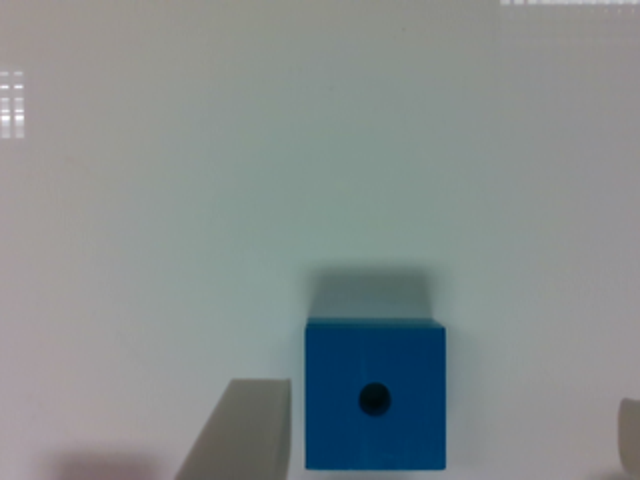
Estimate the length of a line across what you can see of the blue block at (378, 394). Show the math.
True size ~ 6.7 cm
Endpoints: (307, 394), (445, 394)
Size in the image = 445 - 307 = 138 px
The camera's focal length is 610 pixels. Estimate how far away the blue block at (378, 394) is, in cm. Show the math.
Depth = focal length * true size / size in the image = 610 * 6.7 / 138 = 29.6 cm
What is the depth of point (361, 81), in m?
0.319
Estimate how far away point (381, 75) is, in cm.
31.9
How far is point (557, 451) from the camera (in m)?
0.327
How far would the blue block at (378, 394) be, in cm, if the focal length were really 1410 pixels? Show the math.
Depth = focal length * true size / size in the image = 1410 * 6.7 / 138 = 68.5 cm
